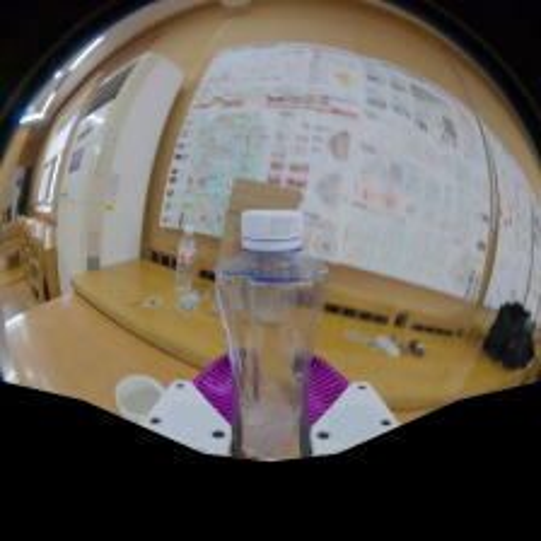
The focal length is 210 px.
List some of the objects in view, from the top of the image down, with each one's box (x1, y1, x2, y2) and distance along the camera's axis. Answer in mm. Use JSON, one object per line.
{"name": "cardboard box", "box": [210, 179, 302, 314], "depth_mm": 617}
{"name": "white cup", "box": [116, 374, 164, 423], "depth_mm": 236}

